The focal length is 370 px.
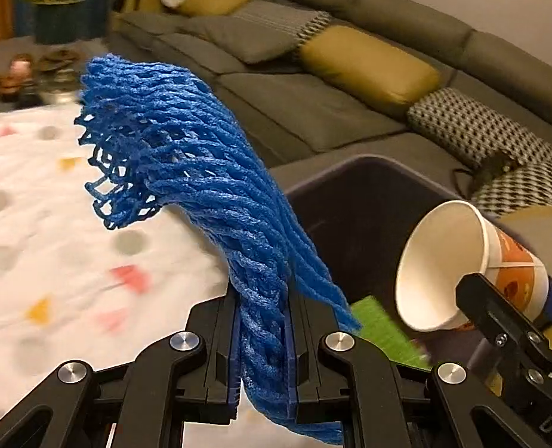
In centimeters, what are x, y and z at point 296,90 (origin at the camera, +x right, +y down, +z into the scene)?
(9.0, -55.3, 144.0)

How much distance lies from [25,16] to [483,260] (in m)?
3.26

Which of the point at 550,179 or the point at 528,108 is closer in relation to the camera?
the point at 550,179

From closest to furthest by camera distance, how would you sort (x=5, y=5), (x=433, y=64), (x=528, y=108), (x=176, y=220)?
(x=176, y=220) < (x=528, y=108) < (x=433, y=64) < (x=5, y=5)

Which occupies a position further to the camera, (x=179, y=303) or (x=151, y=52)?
(x=151, y=52)

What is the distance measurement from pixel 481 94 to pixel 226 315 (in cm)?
171.2

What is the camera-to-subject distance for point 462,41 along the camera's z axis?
1.36 m

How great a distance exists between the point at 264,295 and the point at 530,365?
9.3 centimetres

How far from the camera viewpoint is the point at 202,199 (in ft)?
0.32

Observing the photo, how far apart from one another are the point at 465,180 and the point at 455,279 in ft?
3.65

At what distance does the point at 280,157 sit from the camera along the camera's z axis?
50.91 inches

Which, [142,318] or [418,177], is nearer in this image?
[142,318]

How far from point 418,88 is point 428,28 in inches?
14.88

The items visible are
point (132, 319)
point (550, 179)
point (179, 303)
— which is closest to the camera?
point (132, 319)

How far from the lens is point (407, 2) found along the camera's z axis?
1.52 meters

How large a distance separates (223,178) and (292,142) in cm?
116.1

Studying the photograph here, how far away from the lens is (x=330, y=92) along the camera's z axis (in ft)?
5.03

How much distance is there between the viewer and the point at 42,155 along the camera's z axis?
1.158 ft

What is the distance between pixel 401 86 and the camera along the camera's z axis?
1.38 m

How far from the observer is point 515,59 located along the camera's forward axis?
1228mm

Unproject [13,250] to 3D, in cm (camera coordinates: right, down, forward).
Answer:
(-22.3, 2.9, 25.3)

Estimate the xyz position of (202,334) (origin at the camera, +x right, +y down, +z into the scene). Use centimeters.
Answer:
(-1.7, 2.7, 8.3)

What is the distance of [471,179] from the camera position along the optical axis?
111.0 centimetres
